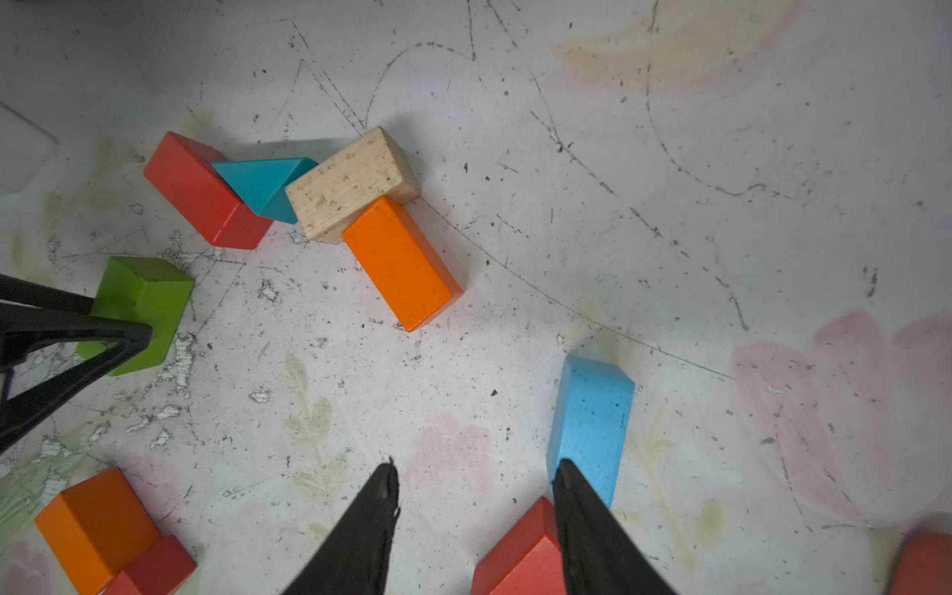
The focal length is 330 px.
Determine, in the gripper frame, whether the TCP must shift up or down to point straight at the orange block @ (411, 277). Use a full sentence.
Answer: In the tool frame, pointing straight at the orange block @ (411, 277) requires the gripper to move up.
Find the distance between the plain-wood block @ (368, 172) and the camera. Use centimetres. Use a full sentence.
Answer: In camera coordinates, the plain-wood block @ (368, 172) has a depth of 16.7 centimeters.
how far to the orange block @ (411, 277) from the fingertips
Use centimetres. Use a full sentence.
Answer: The gap between the jaw tips and the orange block @ (411, 277) is about 9.5 centimeters.
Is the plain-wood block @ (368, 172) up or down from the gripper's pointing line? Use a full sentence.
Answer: To aim directly at the plain-wood block @ (368, 172), the end effector must shift, in its own frame, up.
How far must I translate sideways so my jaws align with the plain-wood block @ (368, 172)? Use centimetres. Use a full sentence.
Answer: In the left-right direction, the plain-wood block @ (368, 172) is displaced from the claw by 5.3 centimeters left.
